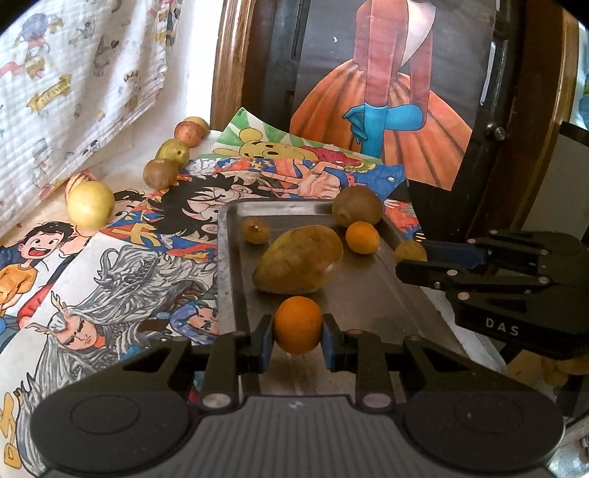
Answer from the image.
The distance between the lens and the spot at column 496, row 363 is 15.8 centimeters.
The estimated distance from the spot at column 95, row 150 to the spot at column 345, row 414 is 43.5 centimeters.
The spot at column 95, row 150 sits 29.8 centimeters from the camera.
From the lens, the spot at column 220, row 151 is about 50.9 centimeters away.
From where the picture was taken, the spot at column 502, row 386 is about 5.2 centimeters away.
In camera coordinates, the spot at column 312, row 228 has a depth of 20.7 centimeters.
